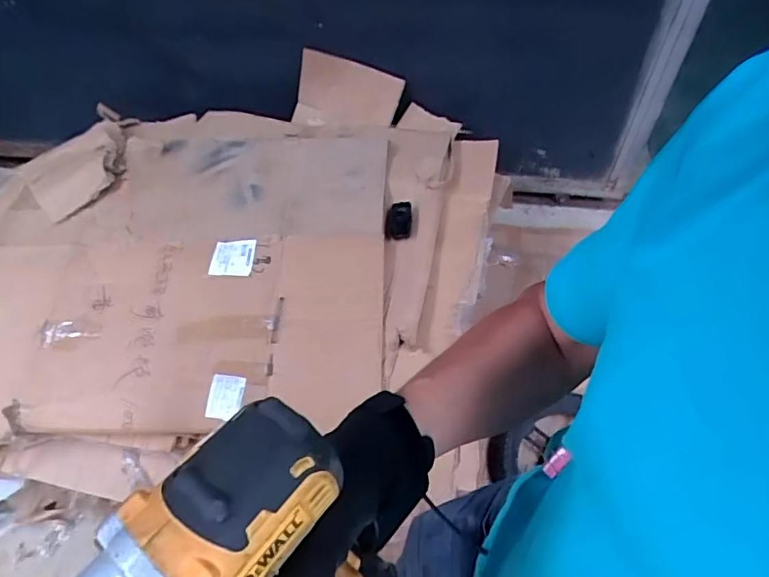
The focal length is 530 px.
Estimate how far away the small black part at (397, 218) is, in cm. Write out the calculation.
Edges: (398, 202), (398, 240)
Physical span ≈ 9.7 cm
Span in the image = 240 − 202 = 38 px
Depth = focal length × physical span ÷ span in the image = 530 × 9.7 ÷ 38 = 135.3 cm
